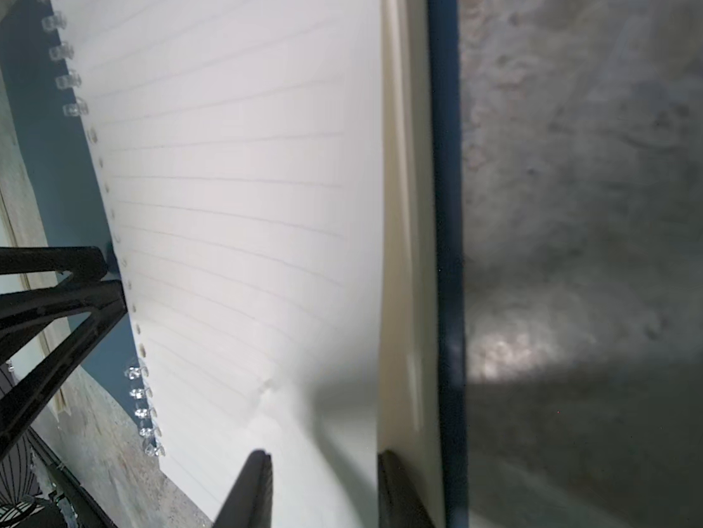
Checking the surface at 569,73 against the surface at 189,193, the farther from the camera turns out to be the surface at 189,193.
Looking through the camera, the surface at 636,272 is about 65 millimeters away.
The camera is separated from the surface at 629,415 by 72 millimeters.
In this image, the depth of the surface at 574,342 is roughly 74 millimeters.
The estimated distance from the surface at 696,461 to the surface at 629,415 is 9 millimeters.
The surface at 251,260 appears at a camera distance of 112 millimeters.
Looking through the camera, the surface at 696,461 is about 69 millimeters away.
